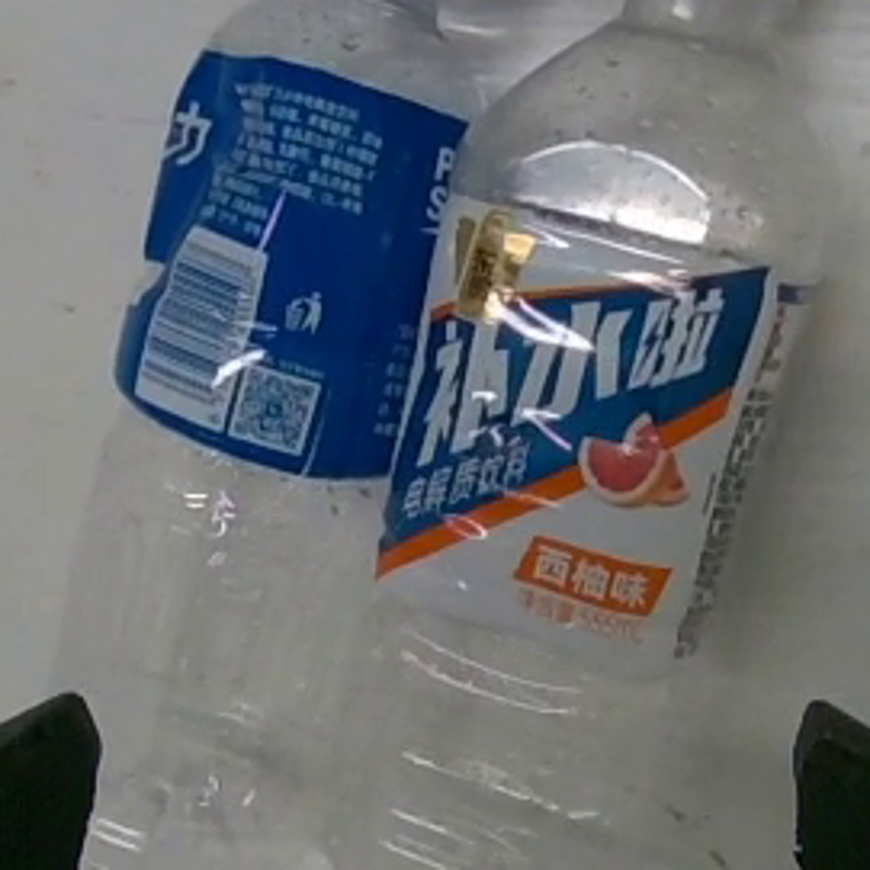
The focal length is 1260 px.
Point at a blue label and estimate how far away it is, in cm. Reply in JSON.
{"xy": [296, 207], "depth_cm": 21.6}
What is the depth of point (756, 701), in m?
0.278
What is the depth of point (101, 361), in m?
0.305
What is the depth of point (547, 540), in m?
0.214
